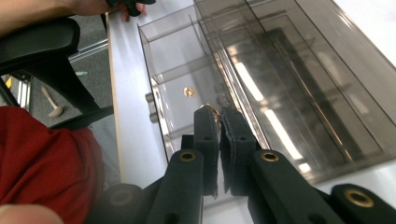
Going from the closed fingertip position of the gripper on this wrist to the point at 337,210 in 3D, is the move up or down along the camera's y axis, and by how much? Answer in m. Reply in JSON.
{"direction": "down", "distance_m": 0.019}

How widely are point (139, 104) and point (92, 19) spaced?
1.54 metres

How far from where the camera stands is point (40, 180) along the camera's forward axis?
325mm

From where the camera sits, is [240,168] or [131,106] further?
[131,106]

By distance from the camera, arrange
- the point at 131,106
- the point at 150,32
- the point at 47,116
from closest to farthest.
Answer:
the point at 150,32 → the point at 131,106 → the point at 47,116

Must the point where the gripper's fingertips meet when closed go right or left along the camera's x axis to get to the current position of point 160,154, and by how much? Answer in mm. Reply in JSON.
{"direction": "left", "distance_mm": 60}

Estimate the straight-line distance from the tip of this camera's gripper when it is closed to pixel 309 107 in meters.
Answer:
0.10

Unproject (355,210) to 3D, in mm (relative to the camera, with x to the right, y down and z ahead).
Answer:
(40, 25, 51)

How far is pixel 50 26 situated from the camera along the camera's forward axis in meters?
0.39

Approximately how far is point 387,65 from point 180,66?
11.29 inches

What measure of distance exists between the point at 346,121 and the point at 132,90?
305 mm

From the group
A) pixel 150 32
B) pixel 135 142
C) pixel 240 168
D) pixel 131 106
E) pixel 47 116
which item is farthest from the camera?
pixel 47 116

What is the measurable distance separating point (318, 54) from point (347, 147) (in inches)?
5.11

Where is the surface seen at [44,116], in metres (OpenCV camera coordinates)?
(-0.944, 0.029, 1.241)

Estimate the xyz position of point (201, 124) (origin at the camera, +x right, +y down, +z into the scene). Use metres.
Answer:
(0.002, 0.006, 0.093)

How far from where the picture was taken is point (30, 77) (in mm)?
1390

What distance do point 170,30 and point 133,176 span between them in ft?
0.66

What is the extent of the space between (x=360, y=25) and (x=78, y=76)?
142.9 cm

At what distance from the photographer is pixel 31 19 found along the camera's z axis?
15.02 inches

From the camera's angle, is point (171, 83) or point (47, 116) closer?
point (171, 83)

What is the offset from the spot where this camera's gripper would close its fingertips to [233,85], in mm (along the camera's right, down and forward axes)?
(25, -34, 78)

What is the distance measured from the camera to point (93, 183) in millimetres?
362

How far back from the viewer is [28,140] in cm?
35.5

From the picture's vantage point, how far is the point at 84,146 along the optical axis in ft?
1.33

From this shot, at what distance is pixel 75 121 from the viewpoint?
559 millimetres

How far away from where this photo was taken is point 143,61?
1.153 ft

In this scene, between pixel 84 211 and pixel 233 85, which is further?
pixel 84 211
